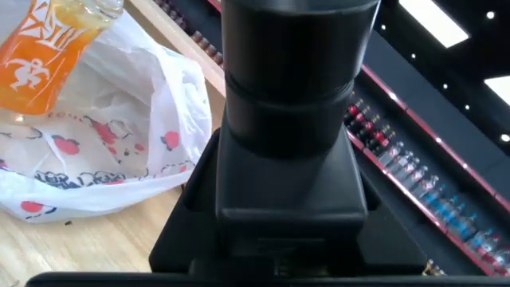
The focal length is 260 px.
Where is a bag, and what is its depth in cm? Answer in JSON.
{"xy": [112, 151], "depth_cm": 37.7}
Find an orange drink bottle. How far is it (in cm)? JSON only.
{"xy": [43, 48], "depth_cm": 26.0}
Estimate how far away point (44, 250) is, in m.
0.219
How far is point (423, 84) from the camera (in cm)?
185.4
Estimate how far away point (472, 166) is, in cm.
180.4
